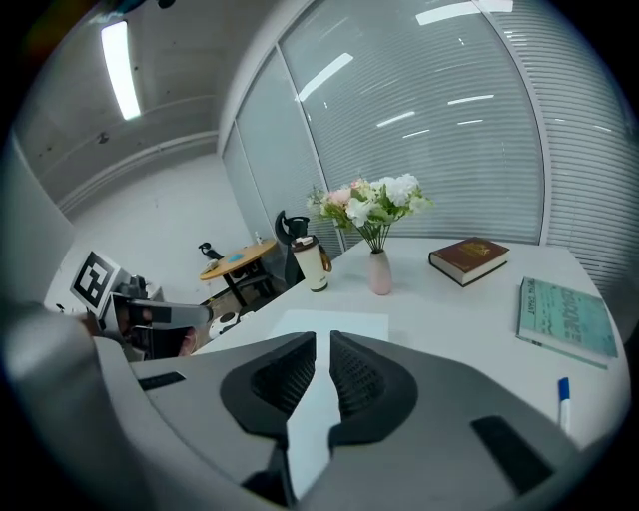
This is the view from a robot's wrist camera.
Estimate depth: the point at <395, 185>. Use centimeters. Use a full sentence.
The range from the camera to the point at <395, 185> is 22.1 centimeters.

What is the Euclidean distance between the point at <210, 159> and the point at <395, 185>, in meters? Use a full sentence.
The Euclidean distance from the point at <210, 159> to the point at <395, 185> measures 3.361 meters.

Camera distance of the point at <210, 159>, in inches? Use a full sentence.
The depth of the point at <210, 159> is 84.0 inches.

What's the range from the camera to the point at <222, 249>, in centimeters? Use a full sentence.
The point at <222, 249> appears at a camera distance of 251.1 centimeters.

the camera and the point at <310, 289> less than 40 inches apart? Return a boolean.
true

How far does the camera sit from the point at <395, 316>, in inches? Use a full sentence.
The estimated depth of the point at <395, 316> from the camera is 12.9 inches.

